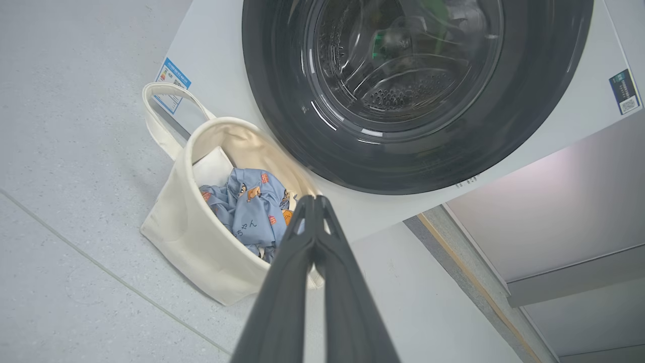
Question: Find which of the surface at (513,187) and the surface at (383,252) lies farther from the camera. Use a full sentence.
Answer: For the surface at (513,187) versus the surface at (383,252), the deeper object is the surface at (513,187).

Question: Find which of the surface at (158,245) and the surface at (595,83) lies farther from the camera. Use a full sentence.
Answer: For the surface at (158,245) versus the surface at (595,83), the deeper object is the surface at (158,245).

Question: What is the distance between the camera and the surface at (396,110)? Use a full sentence.
Answer: Relative to the camera, the surface at (396,110) sits at a depth of 46.9 cm.

Question: need distance the surface at (484,166) to the surface at (513,187)
Use a full sentence.
Answer: The surface at (484,166) and the surface at (513,187) are 136.2 cm apart.

Question: What's the camera's distance to the surface at (459,168)? Use a full sentence.
Answer: The surface at (459,168) appears at a camera distance of 43.5 cm.

Question: Next, the distance between the surface at (158,245) and the surface at (459,168). Use a full sentence.
Answer: The 3D distance between the surface at (158,245) and the surface at (459,168) comes to 54.9 cm.

